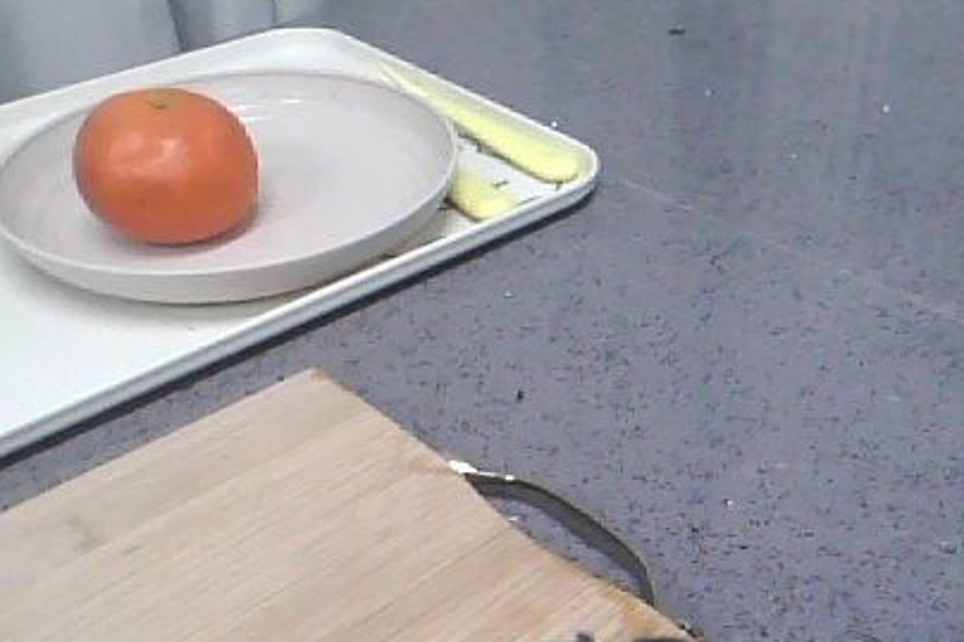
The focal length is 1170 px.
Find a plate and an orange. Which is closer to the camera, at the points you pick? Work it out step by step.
Plate: at (356, 153), depth ≈ 58.0 cm
Orange: at (165, 163), depth ≈ 46.6 cm
Compare the depths: 46.6 < 58.0
Closer to the camera: orange
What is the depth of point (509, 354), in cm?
45.1
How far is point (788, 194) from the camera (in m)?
0.55
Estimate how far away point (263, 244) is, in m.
0.51
